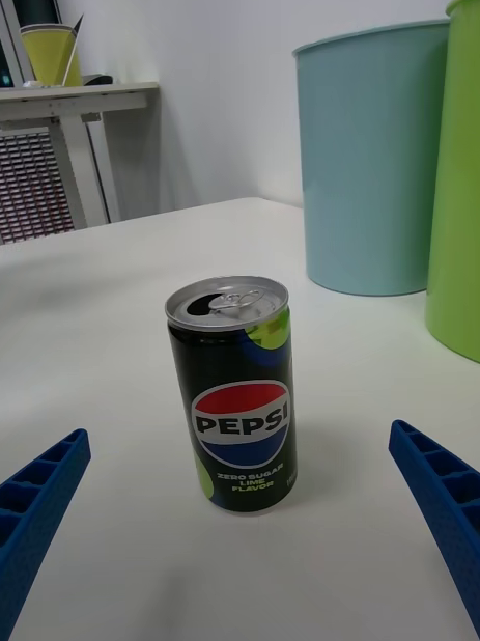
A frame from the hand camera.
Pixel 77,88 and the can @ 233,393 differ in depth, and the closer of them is the can @ 233,393.
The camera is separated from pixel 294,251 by 0.550 metres.
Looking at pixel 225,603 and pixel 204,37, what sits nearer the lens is pixel 225,603.
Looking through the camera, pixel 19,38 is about 2.854 metres away.
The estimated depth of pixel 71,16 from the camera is 2.410 metres.
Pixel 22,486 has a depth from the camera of 0.108 metres.
